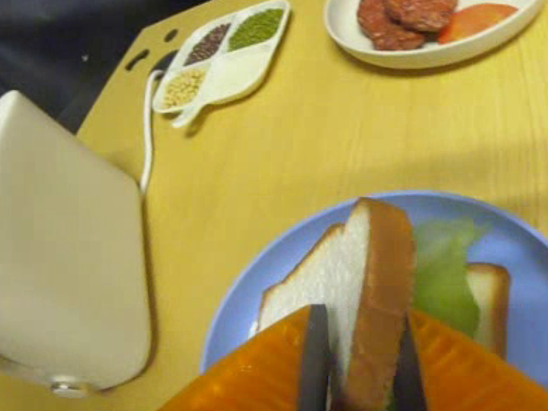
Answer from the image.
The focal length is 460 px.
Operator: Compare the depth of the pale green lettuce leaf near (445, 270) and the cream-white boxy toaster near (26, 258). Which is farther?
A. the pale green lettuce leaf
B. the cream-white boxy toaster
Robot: B. the cream-white boxy toaster
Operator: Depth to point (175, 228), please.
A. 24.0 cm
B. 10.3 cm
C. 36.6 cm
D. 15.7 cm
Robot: C. 36.6 cm
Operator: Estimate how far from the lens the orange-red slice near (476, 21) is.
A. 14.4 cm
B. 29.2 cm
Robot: B. 29.2 cm
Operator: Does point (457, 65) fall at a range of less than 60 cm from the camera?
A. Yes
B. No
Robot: A. Yes
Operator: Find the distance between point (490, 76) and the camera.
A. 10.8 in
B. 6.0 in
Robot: A. 10.8 in
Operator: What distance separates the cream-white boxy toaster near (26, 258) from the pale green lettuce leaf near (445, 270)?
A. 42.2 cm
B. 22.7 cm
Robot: B. 22.7 cm
